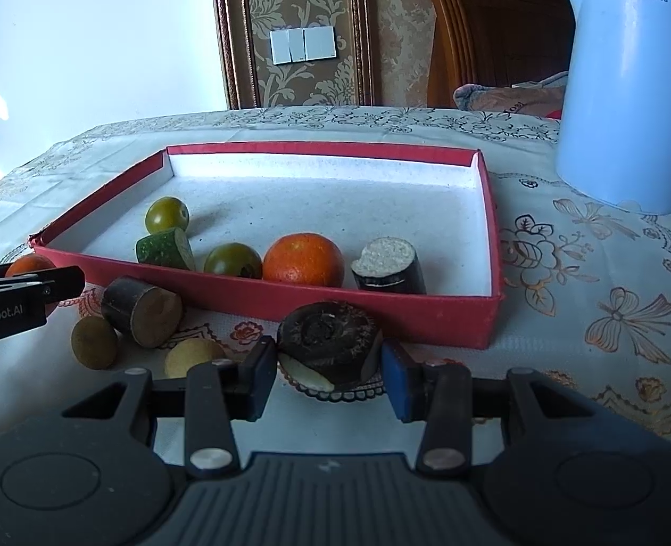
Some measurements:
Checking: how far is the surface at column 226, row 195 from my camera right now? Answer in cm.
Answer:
approximately 35 centimeters
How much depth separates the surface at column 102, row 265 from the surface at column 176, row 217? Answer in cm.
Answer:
approximately 6 centimeters
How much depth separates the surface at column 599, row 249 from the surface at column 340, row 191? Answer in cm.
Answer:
approximately 9 centimeters
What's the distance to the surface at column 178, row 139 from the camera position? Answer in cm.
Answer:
approximately 54 centimeters
